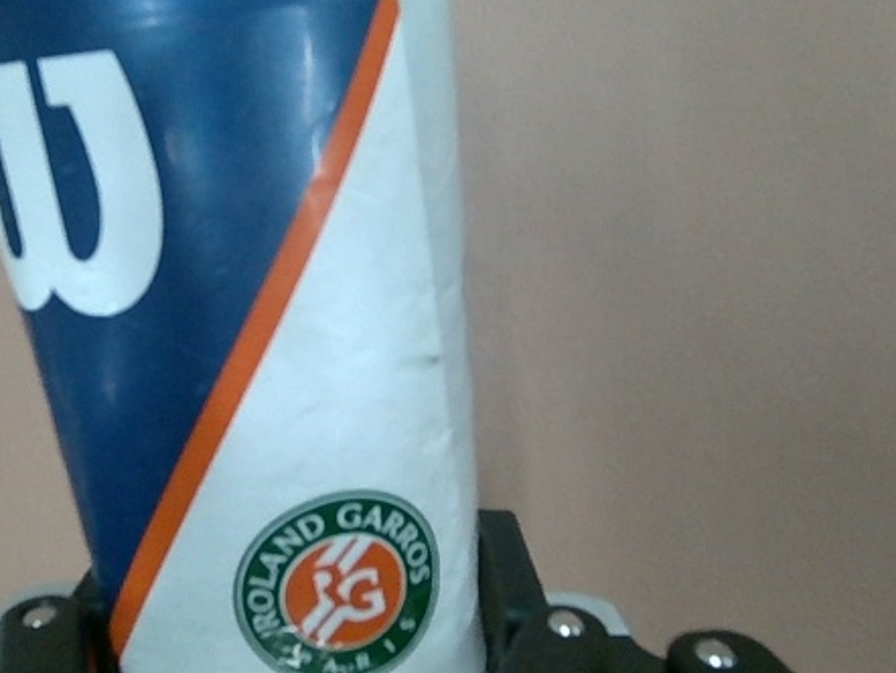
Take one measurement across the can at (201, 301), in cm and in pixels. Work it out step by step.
True size ≈ 6.2 cm
Opposite edges: (22, 312), (461, 287)
Size in pixels = √((461 − 22)² + (312 − 287)²) = 440 px
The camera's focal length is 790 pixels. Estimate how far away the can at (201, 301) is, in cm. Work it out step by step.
Distance from the camera = focal length × true size ÷ size in pixels = 790 × 6.2 ÷ 440 = 11.1 cm
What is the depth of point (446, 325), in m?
0.115
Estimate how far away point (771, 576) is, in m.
0.292
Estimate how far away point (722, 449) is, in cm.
30.9
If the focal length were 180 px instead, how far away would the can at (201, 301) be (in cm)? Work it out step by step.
Distance from the camera = focal length × true size ÷ size in pixels = 180 × 6.2 ÷ 440 = 2.5 cm
